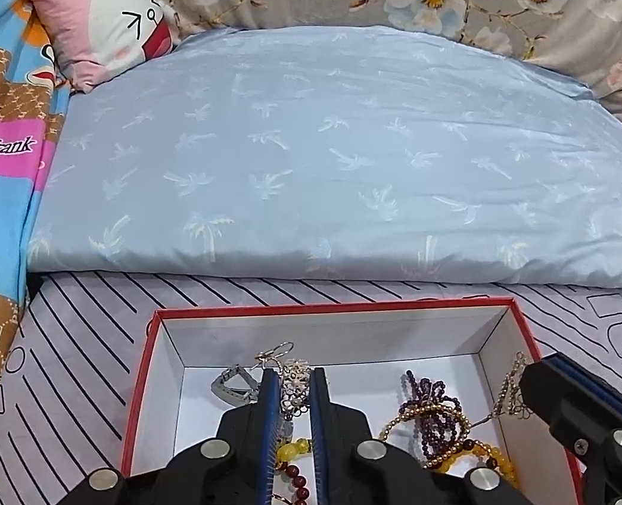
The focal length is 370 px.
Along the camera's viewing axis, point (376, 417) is 21.8 cm out.
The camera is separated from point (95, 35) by 54.1 cm.
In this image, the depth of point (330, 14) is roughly 81.5 cm.
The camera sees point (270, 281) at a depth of 29.5 cm.
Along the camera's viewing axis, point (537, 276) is 29.4 cm out.
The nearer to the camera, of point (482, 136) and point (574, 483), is point (574, 483).
